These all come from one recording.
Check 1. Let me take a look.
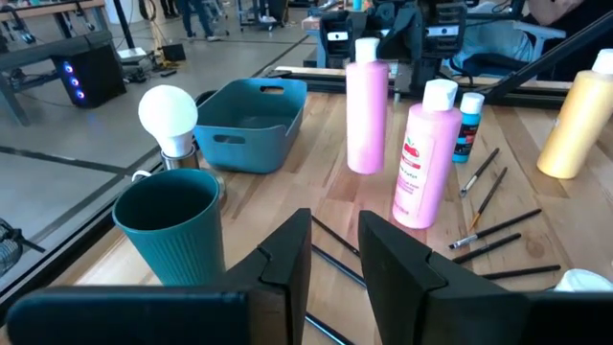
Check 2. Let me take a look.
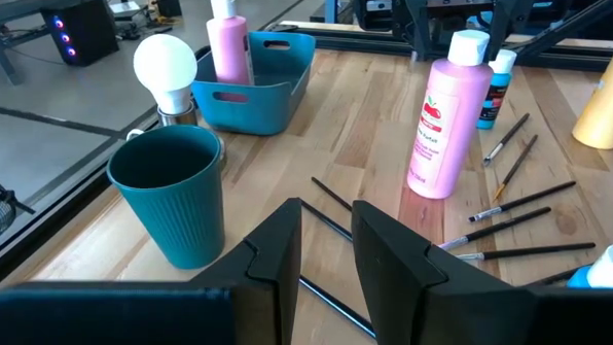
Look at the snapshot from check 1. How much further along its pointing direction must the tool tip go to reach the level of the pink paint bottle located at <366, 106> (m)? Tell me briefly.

Around 0.269 m forward.

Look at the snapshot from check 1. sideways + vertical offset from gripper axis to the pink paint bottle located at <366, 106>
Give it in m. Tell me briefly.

Shift 0.056 m right and 0.007 m up.

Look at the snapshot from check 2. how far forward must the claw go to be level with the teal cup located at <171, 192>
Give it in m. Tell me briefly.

0.106 m in the pointing direction.

